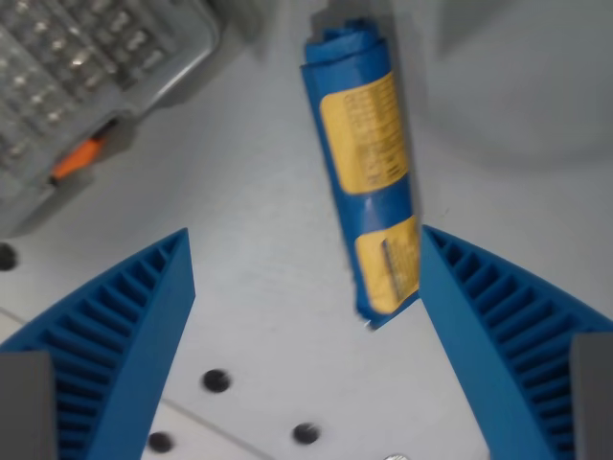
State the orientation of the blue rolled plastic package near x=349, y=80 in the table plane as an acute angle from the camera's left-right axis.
77°

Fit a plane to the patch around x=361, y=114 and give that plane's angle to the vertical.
82°

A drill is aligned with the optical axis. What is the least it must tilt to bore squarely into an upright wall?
66°

